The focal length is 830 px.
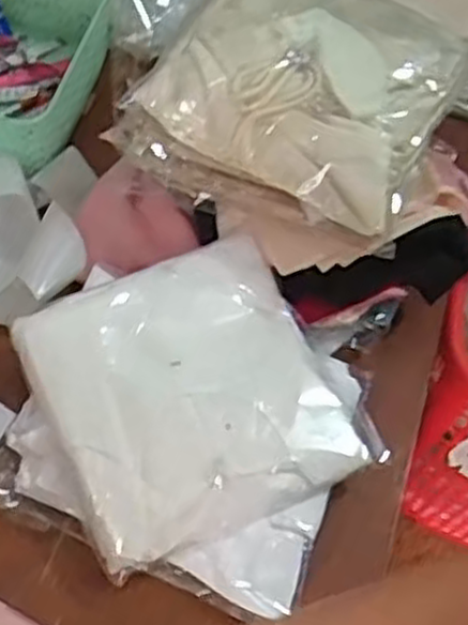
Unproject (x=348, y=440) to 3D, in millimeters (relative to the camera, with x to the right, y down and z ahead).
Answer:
(96, 108, 709)

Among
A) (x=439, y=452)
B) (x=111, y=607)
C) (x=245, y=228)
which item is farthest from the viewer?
(x=439, y=452)

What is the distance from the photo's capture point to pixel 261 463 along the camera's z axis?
67.7cm

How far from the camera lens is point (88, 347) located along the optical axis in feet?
2.256

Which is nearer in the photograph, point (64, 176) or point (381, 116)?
point (381, 116)

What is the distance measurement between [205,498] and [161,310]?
6.43 inches

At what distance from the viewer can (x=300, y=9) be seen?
2.508 ft

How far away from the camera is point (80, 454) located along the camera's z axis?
66.8 cm

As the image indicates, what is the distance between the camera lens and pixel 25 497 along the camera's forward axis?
2.242ft

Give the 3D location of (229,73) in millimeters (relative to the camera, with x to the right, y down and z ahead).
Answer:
(-4, -211, 735)

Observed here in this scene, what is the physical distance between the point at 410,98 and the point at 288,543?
0.387 m

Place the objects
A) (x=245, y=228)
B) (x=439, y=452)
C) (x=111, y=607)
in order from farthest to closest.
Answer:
(x=439, y=452), (x=245, y=228), (x=111, y=607)

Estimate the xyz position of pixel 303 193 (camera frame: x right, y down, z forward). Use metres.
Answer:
(0.058, -0.100, 0.705)

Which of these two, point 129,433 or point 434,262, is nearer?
point 129,433

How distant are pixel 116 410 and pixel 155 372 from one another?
0.047m

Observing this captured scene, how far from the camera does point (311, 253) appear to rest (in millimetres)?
750

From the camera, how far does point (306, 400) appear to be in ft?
2.319

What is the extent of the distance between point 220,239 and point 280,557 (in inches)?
11.45

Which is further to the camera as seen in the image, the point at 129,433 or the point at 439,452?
the point at 439,452

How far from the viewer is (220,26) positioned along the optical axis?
0.739 metres

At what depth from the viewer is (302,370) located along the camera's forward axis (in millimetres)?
717

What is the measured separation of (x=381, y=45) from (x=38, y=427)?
44.9 centimetres

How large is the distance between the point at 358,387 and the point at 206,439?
16.2cm
